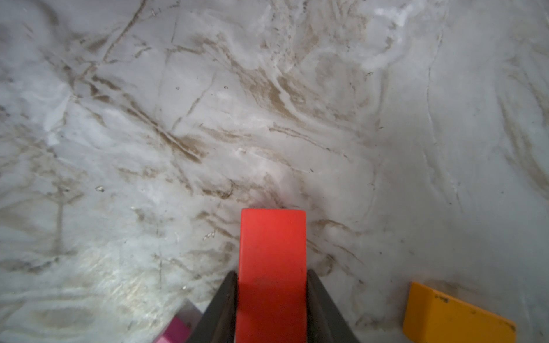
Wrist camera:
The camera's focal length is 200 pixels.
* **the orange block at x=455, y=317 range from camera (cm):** 11.2
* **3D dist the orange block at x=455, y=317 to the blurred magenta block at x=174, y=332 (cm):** 15.1
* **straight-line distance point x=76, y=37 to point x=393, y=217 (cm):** 22.3
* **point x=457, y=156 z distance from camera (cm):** 14.3
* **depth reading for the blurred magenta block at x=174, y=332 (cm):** 9.5
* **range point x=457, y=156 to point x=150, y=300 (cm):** 21.4
